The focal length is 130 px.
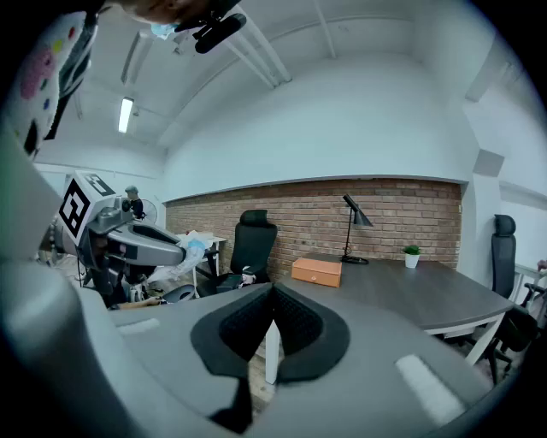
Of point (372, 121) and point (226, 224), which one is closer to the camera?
point (372, 121)

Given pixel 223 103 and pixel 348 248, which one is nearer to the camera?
pixel 348 248

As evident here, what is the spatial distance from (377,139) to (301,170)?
2.371 feet

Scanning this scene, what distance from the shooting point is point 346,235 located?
104.1cm

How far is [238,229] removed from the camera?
144.4 cm

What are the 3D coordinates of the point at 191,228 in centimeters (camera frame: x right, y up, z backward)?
(-163.1, -20.6, -234.0)

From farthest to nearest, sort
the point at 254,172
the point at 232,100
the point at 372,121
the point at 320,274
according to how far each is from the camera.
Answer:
the point at 232,100 → the point at 254,172 → the point at 372,121 → the point at 320,274

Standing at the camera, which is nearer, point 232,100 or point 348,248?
point 348,248

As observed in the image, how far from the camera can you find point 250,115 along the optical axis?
1.452 m

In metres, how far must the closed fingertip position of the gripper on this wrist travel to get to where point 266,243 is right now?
1.142

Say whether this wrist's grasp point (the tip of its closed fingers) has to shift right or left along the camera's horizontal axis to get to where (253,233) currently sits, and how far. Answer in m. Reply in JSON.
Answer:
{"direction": "left", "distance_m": 0.193}

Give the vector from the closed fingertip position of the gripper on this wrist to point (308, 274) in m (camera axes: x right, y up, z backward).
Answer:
(0.187, -0.228, -0.505)

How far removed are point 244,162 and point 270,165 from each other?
0.393 metres

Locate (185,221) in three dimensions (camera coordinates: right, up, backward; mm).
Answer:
(-1894, -75, -2495)

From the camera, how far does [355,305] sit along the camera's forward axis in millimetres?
393

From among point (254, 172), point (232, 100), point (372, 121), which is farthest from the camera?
point (232, 100)

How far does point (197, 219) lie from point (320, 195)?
2.152 metres

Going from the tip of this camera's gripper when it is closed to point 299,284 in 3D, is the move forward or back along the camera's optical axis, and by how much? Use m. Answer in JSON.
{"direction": "forward", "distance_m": 0.487}

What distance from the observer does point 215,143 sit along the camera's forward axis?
1.804 meters

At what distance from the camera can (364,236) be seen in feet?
3.169

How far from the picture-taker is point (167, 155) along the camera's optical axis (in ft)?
10.353

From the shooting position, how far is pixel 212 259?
3.841ft

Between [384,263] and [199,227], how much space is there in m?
2.597

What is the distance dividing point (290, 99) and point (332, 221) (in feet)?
4.757

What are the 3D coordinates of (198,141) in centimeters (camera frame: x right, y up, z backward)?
(-144.5, 151.0, -211.6)

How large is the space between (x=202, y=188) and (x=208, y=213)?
424mm

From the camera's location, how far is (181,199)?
2.610 m
